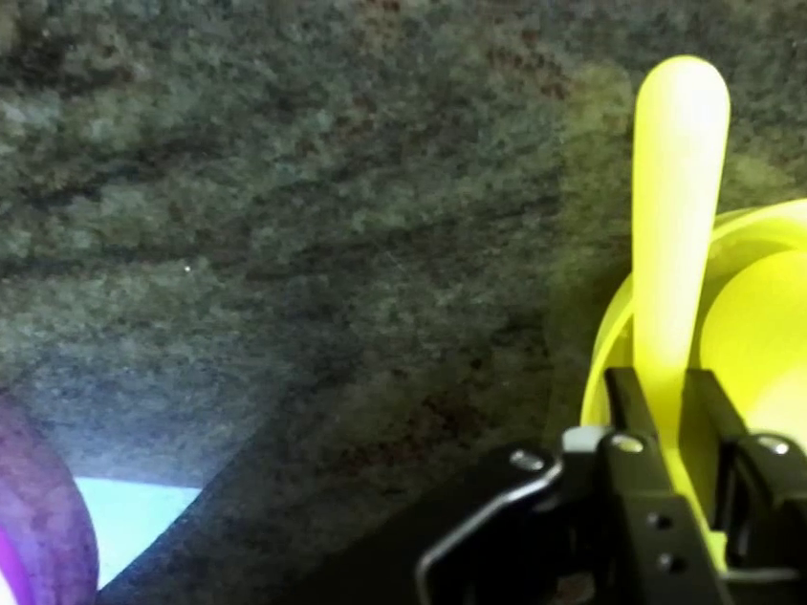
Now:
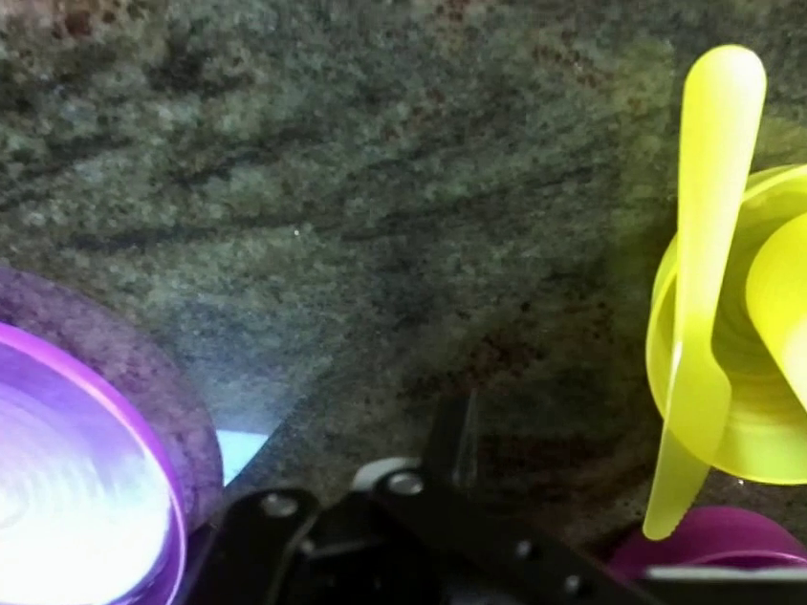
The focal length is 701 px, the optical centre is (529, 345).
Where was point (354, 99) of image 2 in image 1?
[262, 105]
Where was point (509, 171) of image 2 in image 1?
[456, 198]
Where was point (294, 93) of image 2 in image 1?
[184, 94]
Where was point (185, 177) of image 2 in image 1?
[42, 196]
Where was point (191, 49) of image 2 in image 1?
[49, 33]
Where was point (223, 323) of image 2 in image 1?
[91, 381]
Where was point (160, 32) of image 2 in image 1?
[7, 11]
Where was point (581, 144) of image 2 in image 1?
[546, 168]
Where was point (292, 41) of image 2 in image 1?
[181, 29]
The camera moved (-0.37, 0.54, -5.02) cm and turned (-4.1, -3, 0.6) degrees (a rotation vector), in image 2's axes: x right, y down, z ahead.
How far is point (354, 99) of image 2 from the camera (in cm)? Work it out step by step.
In image 1: (262, 105)
Lens distortion: small
Without the rotation = (262, 105) rotated by (4.1, 3, -0.6) degrees = (294, 55)
Parallax in x = 294 - 354 = -60 px
Pixels from centre = 294 - 529 = -235 px
Depth = (focal length * move right - pixels from centre * move ahead) / parallax = (701 * (-0.37) - (-235) * (-5.02)) / (-60) = (-259.37 - 1179.7) / (-60) = -1439.07 / (-60) = 24.0 cm
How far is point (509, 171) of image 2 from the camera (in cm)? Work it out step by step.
In image 1: (456, 198)
Lens distortion: small
Without the rotation = (456, 198) rotated by (4.1, 3, -0.6) degrees = (490, 146)
Parallax in y = 146 - 171 = -25 px
Pixels from centre = 146 - 345 = -199 px
Depth = (focal length * move down - pixels from centre * move ahead) / parallax = (701 * 0.54 - (-199) * (-5.02)) / (-25) = (378.54 - 998.98) / (-25) = -620.44 / (-25) = 24.8 cm
